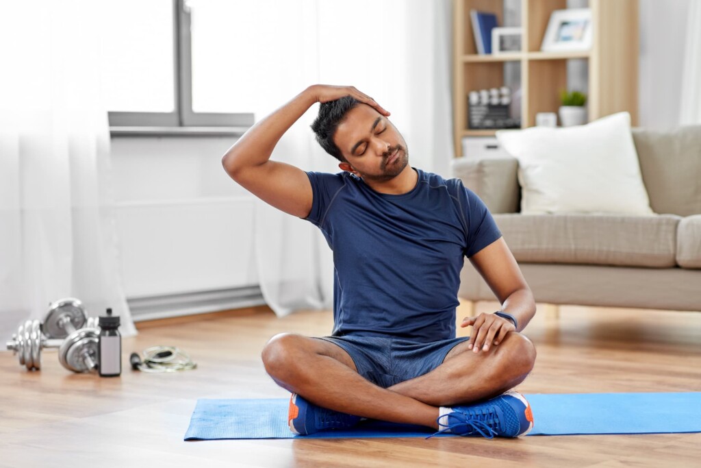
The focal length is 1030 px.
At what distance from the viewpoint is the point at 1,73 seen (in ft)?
11.8

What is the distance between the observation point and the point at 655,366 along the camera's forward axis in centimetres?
317

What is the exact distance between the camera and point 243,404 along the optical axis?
2.62 meters

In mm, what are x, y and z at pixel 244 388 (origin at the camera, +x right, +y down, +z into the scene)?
(-299, 432, 2895)

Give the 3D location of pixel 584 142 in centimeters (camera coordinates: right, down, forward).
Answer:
(90, -35, 396)

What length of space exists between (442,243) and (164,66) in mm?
2509

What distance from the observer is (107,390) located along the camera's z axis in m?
2.89

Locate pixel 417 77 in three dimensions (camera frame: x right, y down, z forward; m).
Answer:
(0.34, -0.79, 5.25)

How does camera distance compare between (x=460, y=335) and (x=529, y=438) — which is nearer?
(x=529, y=438)

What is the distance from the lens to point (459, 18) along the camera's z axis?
5.45 meters

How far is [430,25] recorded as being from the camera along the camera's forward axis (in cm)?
529

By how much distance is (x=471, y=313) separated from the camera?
12.7 feet

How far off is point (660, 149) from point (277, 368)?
7.76 feet

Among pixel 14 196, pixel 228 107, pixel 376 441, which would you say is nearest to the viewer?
pixel 376 441

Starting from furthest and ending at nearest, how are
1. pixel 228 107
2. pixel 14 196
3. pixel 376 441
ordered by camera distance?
pixel 228 107
pixel 14 196
pixel 376 441

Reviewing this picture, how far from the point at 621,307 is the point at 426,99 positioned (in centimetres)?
206

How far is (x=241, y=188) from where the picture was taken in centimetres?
473

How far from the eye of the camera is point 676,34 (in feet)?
17.4

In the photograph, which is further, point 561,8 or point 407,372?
point 561,8

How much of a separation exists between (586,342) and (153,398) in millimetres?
1640

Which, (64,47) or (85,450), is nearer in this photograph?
(85,450)

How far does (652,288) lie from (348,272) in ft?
5.01

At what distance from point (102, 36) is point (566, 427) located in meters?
2.61
